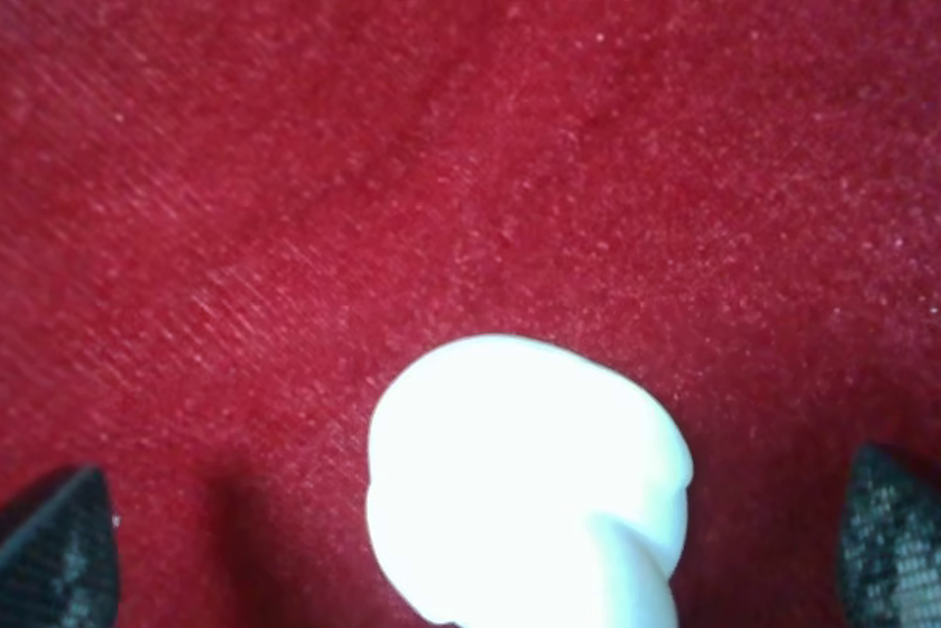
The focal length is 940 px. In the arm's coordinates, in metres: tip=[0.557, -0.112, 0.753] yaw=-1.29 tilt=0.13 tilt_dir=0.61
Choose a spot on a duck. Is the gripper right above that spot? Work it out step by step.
Duck: pixel (527, 504)
Spot straight below the gripper: (477, 518)
Gap right in the image ≈ 0.006 m
Gap up in the image ≈ 0.002 m
Image right, in the arm's axes = (cos(yaw), sin(yaw)) = (cos(-1.29), sin(-1.29)) = (0.277, -0.961)
Image up, in the arm's axes = (-sin(yaw), cos(yaw)) = (0.961, 0.277)
Move = gap right · image right + gap up · image up = 0.006 · (0.277, -0.961) + 0.002 · (0.961, 0.277) = (0.004, -0.005) m
Target = tip + move = (0.557, -0.112) + (0.004, -0.005) = (0.561, -0.117) m
Distance to move = √(0.004² + (-0.005)²) = 0.006 m
Lined up (within 0.02 m)? 0.006 < 0.02, so yes
